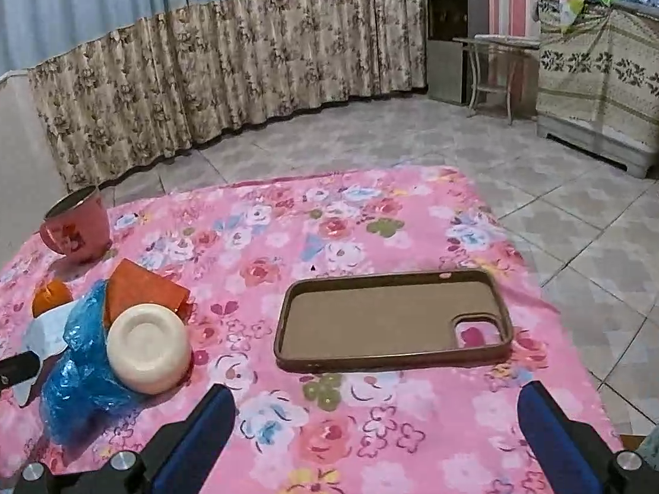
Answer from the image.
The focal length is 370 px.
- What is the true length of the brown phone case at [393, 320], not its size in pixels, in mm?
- 152 mm
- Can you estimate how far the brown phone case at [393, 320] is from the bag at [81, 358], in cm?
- 21.1 cm
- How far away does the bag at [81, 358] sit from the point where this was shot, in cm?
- 17.5 cm
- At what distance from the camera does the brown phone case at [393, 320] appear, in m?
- 0.236 m
